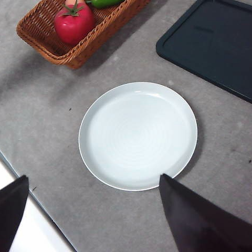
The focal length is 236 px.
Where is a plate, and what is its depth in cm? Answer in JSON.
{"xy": [138, 135], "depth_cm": 38.4}
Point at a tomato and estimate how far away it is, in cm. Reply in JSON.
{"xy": [74, 24], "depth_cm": 46.8}
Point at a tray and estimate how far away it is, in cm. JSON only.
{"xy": [216, 46], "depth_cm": 40.5}
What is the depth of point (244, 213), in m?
0.297
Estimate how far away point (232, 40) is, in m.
0.400
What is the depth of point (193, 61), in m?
0.407
